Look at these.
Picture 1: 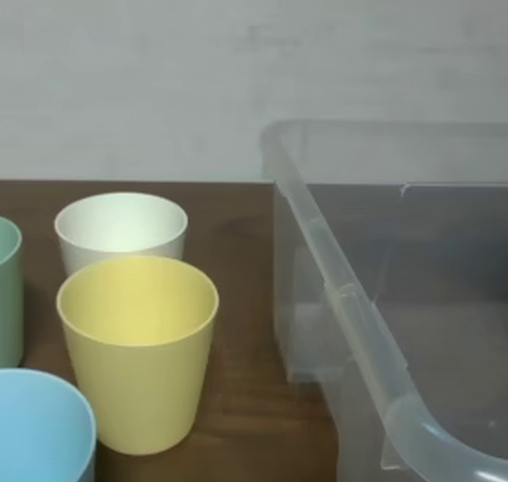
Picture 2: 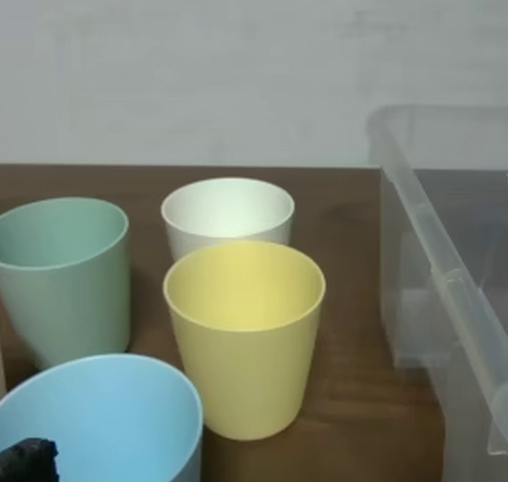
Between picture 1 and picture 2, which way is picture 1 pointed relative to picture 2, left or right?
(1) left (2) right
(2)
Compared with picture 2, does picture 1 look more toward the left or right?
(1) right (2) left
(1)
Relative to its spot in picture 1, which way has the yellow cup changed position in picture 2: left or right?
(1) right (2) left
(1)
